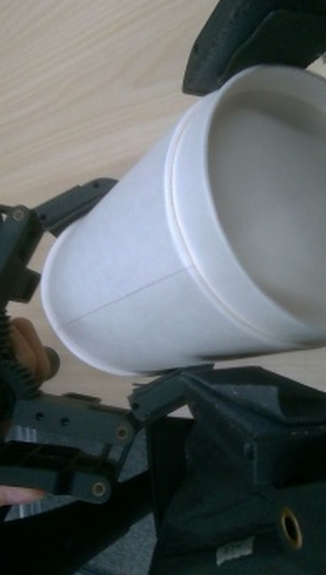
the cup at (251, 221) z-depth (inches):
2.8
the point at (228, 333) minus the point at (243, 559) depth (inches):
-8.3
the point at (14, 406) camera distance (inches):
5.8
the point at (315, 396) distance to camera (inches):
2.8
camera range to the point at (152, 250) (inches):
2.9
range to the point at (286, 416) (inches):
2.6
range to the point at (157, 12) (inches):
10.0
